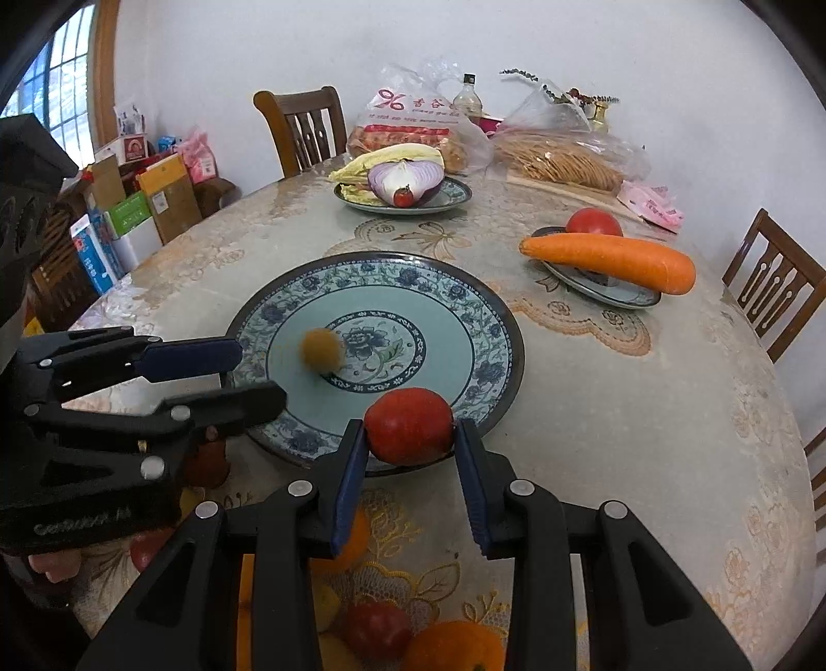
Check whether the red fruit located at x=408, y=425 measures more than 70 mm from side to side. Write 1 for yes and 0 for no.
0

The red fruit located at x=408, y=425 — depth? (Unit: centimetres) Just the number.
10.6

